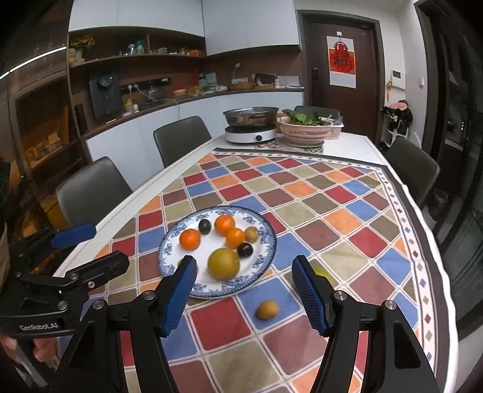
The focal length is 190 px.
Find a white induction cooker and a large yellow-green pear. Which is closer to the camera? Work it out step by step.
White induction cooker: at (251, 133), depth ~ 75.2 cm
Large yellow-green pear: at (224, 263), depth ~ 25.5 cm
Compare the depths: 25.5 < 75.2
Closer: large yellow-green pear
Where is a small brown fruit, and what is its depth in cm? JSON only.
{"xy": [251, 233], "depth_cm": 32.6}
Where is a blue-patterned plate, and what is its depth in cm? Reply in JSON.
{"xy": [266, 241], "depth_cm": 32.4}
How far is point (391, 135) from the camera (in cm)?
143.1
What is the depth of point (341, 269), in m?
0.27
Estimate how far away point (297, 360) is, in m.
0.17
